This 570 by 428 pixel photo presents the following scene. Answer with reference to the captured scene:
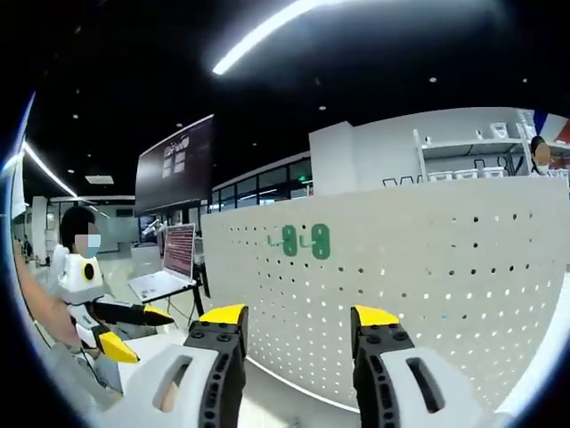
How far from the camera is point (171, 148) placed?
25.83 inches

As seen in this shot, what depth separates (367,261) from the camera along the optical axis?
0.194 meters

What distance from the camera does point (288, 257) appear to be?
0.878 feet

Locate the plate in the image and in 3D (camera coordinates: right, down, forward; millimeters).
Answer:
[427,267], at (133, 49, 151)

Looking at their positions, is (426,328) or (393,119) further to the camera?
(393,119)

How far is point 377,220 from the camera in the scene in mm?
186

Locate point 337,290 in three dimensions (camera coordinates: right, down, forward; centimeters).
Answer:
(5.2, 8.7, 21.8)

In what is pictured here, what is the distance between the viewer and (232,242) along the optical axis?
0.364 meters

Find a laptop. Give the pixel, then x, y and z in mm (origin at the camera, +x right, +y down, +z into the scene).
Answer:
[169,267], at (-634, 244, 771)

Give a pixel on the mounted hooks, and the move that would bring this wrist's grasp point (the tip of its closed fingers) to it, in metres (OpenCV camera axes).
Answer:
(305, 241), offset (0.001, -0.027, 0.120)

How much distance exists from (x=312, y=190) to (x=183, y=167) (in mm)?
2572

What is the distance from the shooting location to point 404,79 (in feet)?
5.104

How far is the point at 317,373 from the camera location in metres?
0.240

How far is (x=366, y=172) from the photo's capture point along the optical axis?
2.623m

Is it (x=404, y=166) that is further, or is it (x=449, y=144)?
(x=404, y=166)

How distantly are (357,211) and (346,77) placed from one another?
2.354 metres

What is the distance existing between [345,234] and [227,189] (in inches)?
200.69

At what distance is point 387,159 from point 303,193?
70.46 inches

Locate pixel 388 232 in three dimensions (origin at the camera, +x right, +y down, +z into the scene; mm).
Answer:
(96, 13, 179)

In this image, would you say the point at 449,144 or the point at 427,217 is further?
the point at 449,144
